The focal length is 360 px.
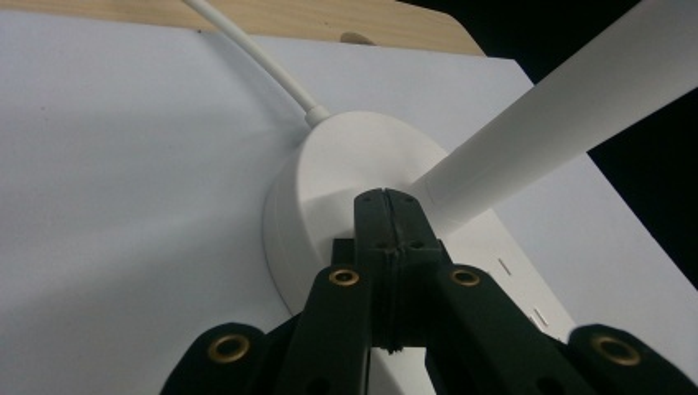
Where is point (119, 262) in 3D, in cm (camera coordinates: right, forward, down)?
(-6.5, 10.0, 1.8)

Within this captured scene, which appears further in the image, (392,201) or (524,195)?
(524,195)

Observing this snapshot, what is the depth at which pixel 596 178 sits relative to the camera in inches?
14.94

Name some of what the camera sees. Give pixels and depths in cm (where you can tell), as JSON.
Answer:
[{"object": "white cord", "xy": [255, 55]}, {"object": "stem", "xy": [562, 116], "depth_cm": 8.7}]

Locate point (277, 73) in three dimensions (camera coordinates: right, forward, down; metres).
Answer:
(-0.032, 0.157, -0.055)

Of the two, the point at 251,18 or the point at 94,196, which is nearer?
the point at 94,196

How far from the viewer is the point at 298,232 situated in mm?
108

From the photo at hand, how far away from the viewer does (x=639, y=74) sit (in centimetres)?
7.6

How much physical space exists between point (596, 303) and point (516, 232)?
80 millimetres

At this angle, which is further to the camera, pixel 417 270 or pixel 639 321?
pixel 639 321

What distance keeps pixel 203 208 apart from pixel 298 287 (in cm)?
4.3

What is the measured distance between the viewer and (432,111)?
25.0cm

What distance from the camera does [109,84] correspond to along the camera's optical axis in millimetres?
125

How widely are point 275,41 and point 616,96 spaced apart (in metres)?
0.16

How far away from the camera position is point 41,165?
10.2 centimetres

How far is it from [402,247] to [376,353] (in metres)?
0.04

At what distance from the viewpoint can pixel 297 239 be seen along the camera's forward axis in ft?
0.36

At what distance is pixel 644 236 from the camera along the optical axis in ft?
1.21
